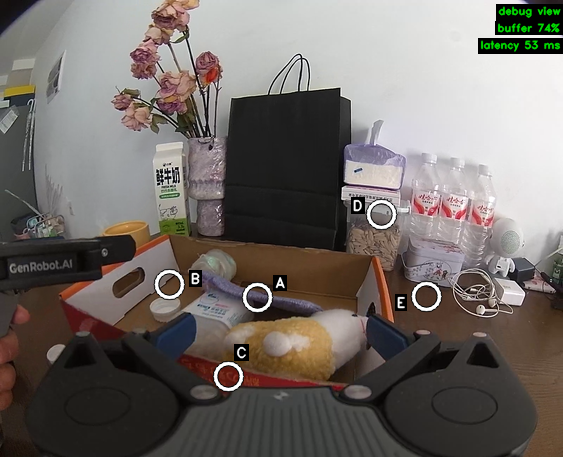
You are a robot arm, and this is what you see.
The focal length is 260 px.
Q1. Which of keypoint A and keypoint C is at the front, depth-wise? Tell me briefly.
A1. Keypoint C, it seems.

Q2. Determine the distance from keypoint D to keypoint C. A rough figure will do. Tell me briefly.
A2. Looks like 0.37 metres.

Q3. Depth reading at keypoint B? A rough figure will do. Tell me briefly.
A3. About 0.39 metres.

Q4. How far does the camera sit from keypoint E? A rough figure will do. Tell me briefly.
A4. Estimated at 0.37 metres.

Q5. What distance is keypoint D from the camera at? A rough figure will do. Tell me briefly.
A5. Roughly 0.42 metres from the viewpoint.

